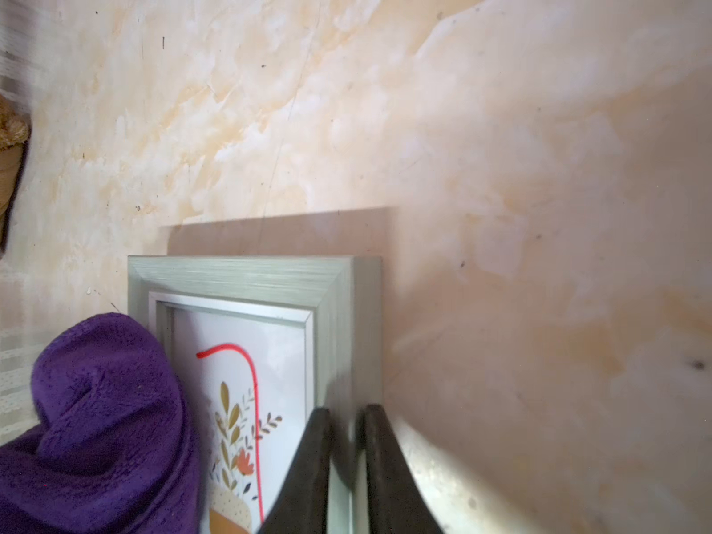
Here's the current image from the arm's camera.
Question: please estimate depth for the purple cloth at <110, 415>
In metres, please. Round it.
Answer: 0.12 m

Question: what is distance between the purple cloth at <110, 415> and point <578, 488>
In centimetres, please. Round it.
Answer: 16 cm

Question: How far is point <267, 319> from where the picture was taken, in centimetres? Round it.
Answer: 12 cm

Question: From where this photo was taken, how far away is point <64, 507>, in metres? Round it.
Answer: 0.10 m

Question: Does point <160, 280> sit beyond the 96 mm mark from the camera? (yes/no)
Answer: yes

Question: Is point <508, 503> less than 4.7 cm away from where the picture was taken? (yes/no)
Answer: no

